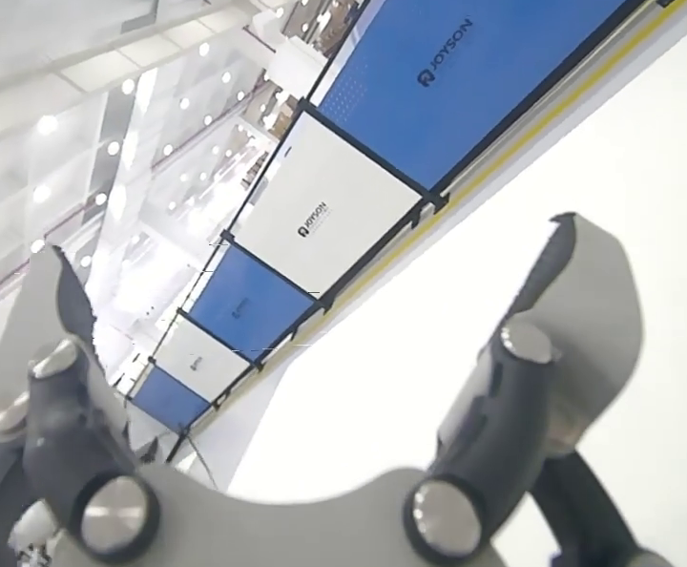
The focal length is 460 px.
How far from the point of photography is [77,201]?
779.7cm

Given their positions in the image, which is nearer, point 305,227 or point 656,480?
point 656,480

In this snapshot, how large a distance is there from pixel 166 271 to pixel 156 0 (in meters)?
5.529

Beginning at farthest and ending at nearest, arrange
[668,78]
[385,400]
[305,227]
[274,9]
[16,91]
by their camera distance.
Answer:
[274,9] > [16,91] > [305,227] > [385,400] > [668,78]

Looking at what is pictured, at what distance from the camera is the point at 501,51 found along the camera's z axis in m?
2.108

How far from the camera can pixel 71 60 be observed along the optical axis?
6247mm

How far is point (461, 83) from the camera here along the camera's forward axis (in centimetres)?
224.7

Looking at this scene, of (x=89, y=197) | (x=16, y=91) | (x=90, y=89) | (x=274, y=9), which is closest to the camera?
(x=16, y=91)

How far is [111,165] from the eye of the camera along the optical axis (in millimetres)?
8012

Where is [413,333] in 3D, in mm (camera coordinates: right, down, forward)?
(79, 52, 517)

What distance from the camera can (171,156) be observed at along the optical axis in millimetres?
8503

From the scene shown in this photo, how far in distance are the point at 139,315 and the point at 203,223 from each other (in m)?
2.260

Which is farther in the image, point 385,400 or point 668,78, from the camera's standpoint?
point 385,400

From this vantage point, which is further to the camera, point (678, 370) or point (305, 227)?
point (305, 227)

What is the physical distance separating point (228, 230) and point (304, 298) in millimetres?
811

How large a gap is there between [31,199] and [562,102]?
8.160 meters

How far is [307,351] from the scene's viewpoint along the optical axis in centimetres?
86.7

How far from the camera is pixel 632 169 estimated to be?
0.352m

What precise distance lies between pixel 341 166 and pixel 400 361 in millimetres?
2362

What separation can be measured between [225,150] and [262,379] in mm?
6703

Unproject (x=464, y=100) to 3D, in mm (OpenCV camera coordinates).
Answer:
(656, -1002, 2307)

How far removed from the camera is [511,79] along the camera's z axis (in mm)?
2191

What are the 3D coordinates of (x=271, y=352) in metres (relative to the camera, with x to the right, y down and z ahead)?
(-0.665, 0.609, 4.043)
